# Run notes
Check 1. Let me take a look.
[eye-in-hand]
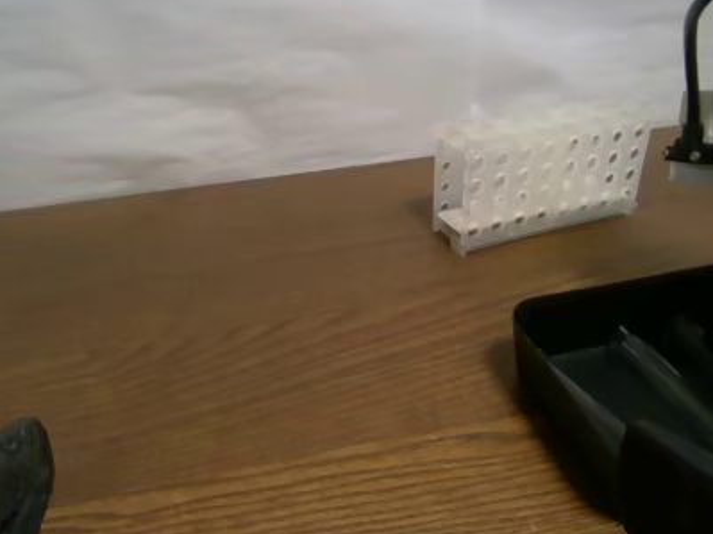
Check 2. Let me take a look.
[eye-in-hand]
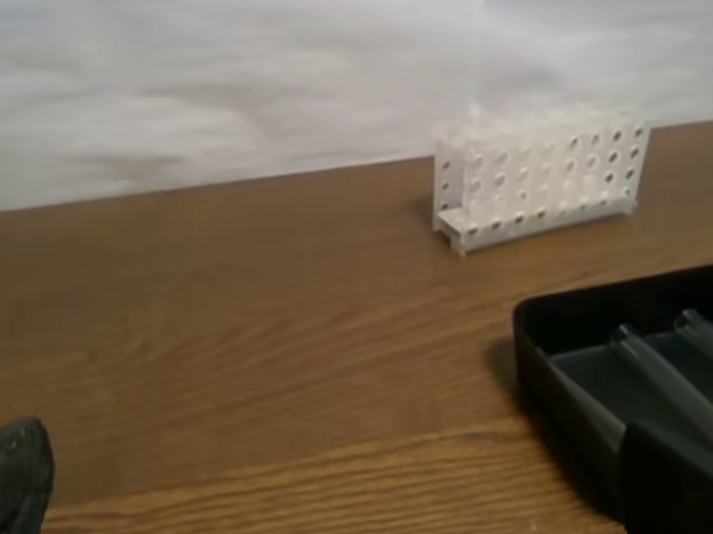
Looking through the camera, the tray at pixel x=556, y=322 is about 13.9 in away.
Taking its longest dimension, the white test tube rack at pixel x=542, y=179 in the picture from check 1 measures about 7.3 in.
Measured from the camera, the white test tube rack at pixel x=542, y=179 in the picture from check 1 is 18.9 in away.
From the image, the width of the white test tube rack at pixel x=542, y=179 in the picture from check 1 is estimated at 3.9 in.
